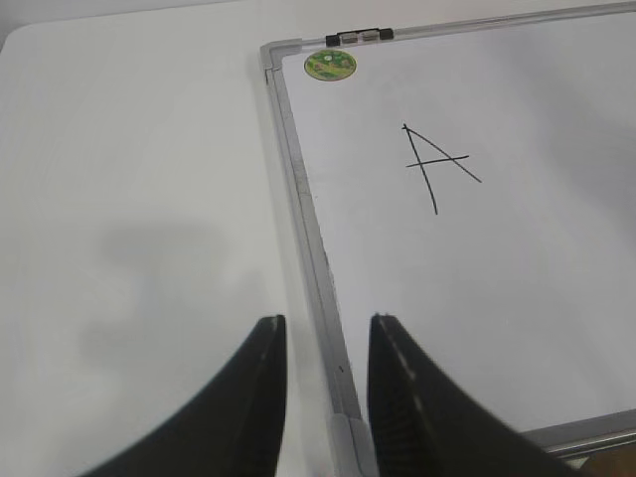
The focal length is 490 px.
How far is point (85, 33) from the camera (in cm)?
59.3
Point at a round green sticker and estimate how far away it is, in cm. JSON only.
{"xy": [328, 65], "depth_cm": 53.9}
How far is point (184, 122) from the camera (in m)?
0.49
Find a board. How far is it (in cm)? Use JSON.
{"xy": [469, 163], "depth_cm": 44.3}
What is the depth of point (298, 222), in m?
0.41
